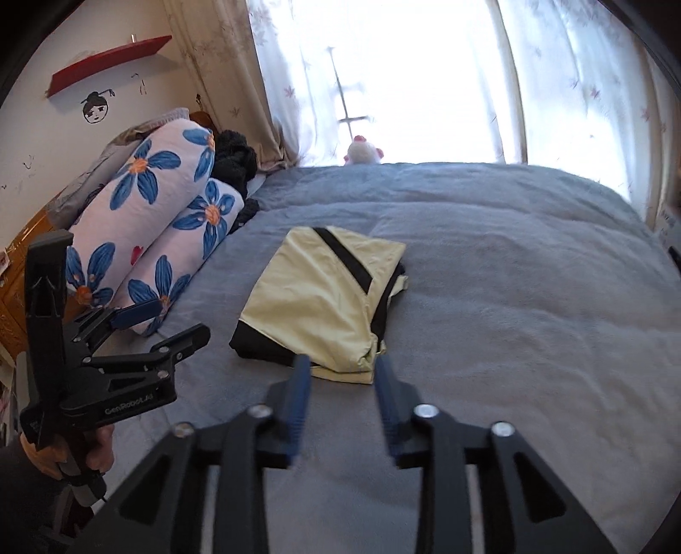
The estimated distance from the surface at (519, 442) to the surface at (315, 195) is 913 millimetres.
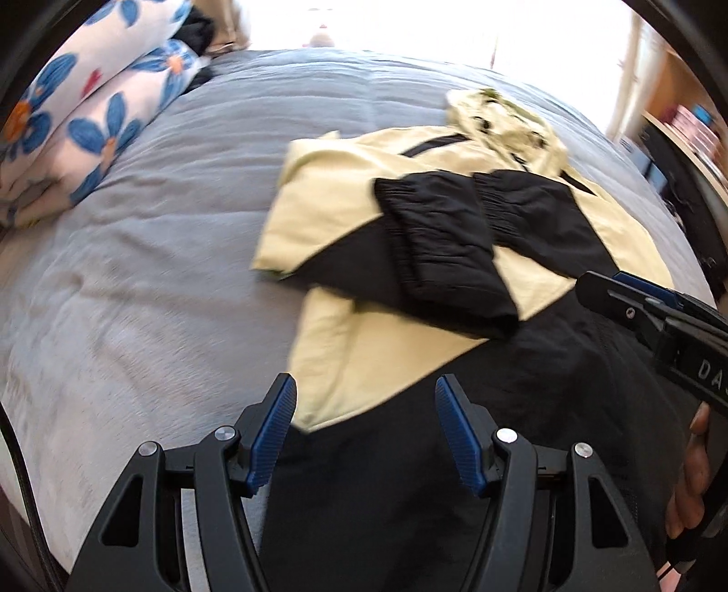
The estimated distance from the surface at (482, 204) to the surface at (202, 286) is 280 millimetres.
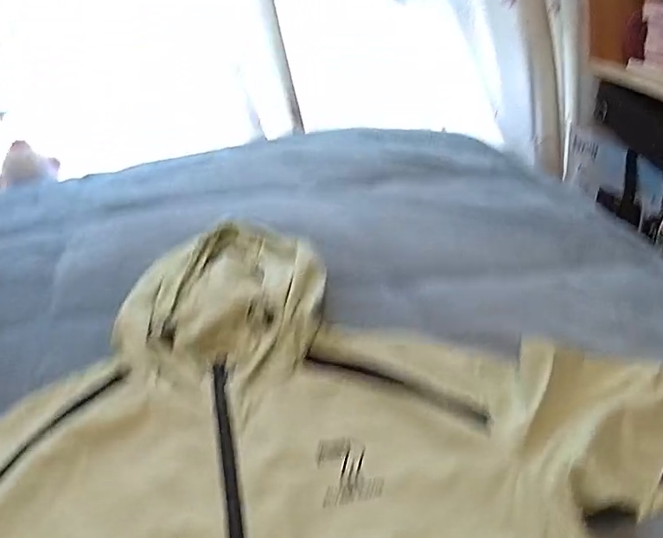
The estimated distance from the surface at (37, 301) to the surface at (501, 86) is 1282 millimetres.
